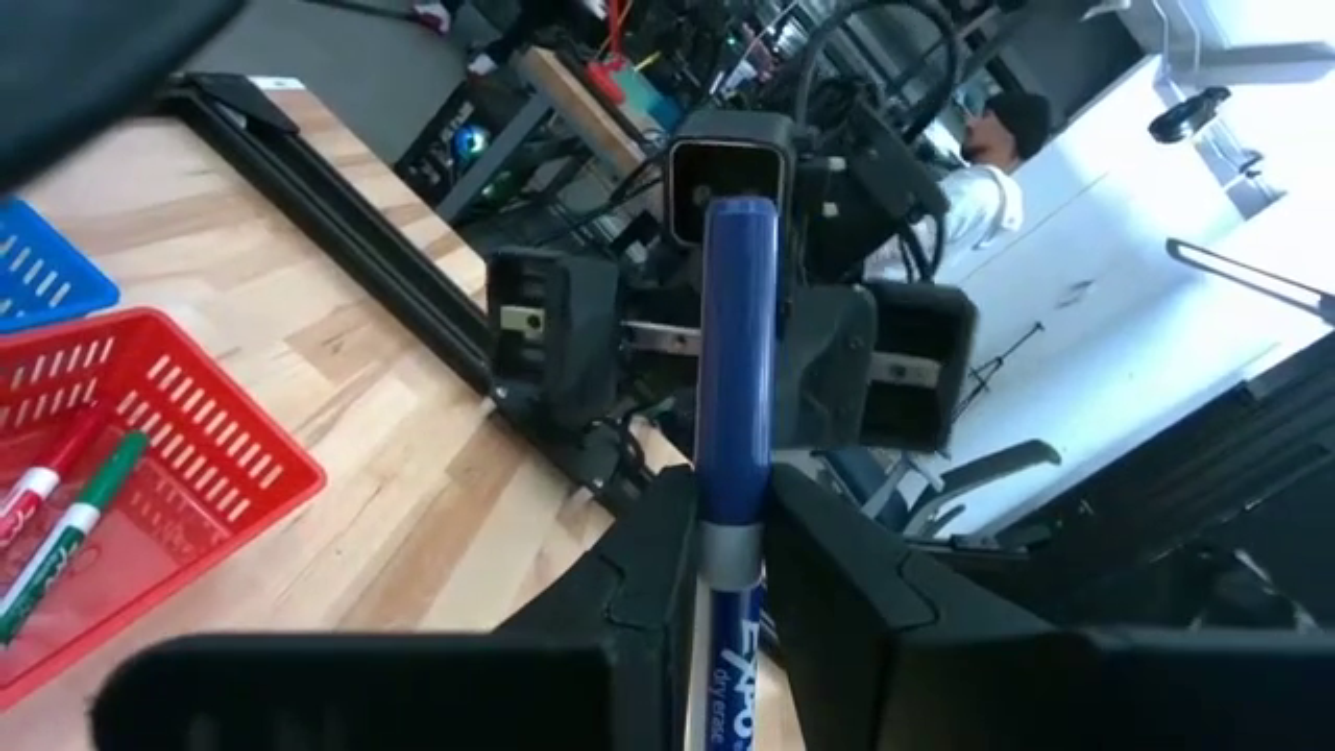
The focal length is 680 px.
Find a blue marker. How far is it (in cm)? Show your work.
Location: (739, 305)
Edges: (698, 472), (769, 475)
Size in pixels = √((769 - 698)² + (475 - 472)²) = 71 px
Real size ≈ 1.0 cm
Distance = focal length × real size / size in pixels = 680 × 1.0 / 71 = 9.6 cm
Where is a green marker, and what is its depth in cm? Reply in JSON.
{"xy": [80, 518], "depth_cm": 26.7}
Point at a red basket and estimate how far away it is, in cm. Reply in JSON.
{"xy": [224, 476], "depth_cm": 31.5}
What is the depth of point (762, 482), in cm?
9.6
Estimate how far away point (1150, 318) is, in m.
3.644
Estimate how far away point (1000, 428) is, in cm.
400.6
